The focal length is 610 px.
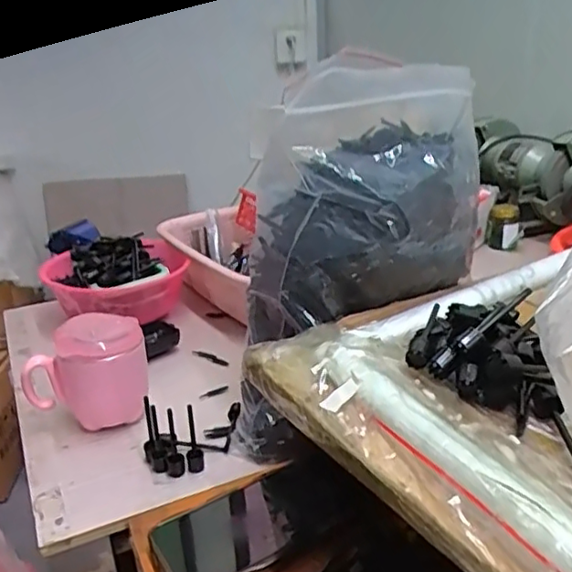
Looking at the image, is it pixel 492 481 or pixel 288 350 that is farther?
pixel 288 350

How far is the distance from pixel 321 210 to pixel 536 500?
292mm

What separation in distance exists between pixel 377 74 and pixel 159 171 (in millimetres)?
1439

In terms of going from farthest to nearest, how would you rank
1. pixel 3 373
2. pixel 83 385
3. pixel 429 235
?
1. pixel 3 373
2. pixel 83 385
3. pixel 429 235

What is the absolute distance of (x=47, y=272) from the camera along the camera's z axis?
0.778m

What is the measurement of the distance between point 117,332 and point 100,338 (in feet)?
0.083

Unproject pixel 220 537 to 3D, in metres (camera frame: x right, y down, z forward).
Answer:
(-0.067, 0.257, 0.620)

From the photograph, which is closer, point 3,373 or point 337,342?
point 337,342

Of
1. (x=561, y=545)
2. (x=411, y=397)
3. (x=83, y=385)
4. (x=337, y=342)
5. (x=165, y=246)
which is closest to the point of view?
(x=561, y=545)

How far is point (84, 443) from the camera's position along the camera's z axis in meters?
0.563

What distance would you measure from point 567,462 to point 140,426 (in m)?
0.406

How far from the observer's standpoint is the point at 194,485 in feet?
1.654

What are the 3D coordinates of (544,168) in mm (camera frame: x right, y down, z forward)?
(416, -189, 977)

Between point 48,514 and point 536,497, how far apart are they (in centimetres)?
38.2

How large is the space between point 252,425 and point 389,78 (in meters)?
0.313

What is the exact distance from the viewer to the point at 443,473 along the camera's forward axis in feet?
0.946

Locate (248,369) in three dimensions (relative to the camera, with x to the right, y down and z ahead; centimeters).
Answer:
(-2.6, 5.9, 42.5)

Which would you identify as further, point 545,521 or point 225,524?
point 225,524

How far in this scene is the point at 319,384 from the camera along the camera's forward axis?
14.55 inches

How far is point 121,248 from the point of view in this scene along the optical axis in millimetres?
778

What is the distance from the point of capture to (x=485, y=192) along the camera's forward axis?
3.203 ft

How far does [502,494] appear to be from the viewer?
261 millimetres

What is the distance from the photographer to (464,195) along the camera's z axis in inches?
19.65
